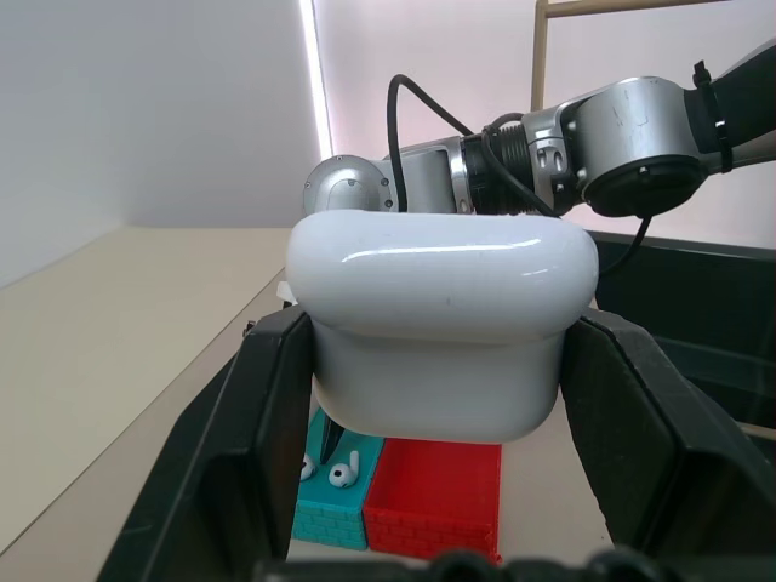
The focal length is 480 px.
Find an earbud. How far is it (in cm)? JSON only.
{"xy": [343, 475], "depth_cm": 30.3}
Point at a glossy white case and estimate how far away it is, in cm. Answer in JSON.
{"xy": [440, 312], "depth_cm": 7.9}
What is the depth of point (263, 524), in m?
0.067
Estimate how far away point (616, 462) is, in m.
0.071
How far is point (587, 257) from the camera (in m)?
0.078
